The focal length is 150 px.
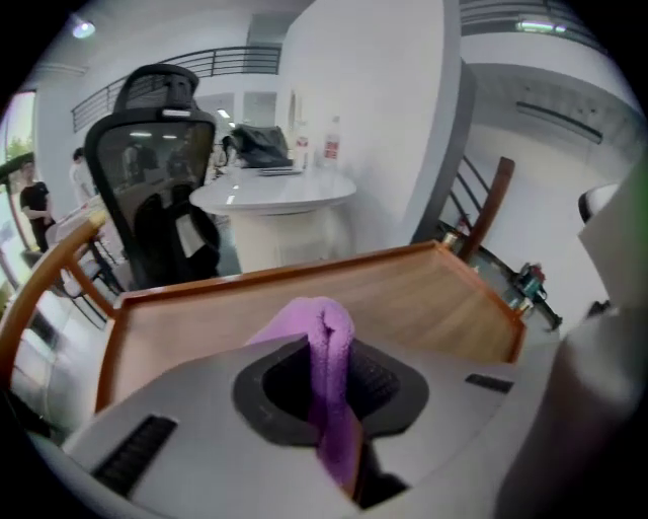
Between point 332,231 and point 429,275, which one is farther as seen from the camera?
point 332,231

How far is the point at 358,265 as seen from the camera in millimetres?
252

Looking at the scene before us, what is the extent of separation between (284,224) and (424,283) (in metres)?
0.295

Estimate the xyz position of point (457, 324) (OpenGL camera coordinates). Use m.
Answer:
(0.194, -0.099, -0.173)

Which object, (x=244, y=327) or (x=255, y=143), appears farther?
(x=255, y=143)

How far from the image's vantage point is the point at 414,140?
348 mm

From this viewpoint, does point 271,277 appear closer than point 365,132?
Yes

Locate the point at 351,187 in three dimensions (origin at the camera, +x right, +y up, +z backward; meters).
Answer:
(0.070, 0.190, -0.383)

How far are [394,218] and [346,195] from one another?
0.267 meters

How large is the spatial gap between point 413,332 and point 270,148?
0.898 meters

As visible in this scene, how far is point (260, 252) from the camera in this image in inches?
13.74

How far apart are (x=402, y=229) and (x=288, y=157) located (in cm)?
71.5

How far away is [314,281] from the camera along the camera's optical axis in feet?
0.705

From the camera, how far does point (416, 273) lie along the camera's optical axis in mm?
251

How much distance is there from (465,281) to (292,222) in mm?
387

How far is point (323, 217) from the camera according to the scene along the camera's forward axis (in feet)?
1.358

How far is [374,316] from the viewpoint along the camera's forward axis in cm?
18.0

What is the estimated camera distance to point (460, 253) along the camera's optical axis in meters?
1.300

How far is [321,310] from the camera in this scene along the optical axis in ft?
0.291

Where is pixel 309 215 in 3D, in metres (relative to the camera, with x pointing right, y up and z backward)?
(-0.037, 0.097, -0.339)

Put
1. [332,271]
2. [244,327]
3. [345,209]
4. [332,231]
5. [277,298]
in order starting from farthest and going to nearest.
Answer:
[332,231] > [345,209] > [332,271] > [277,298] > [244,327]

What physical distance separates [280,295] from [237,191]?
0.800 feet

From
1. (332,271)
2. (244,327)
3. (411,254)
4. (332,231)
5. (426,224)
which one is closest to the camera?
(244,327)
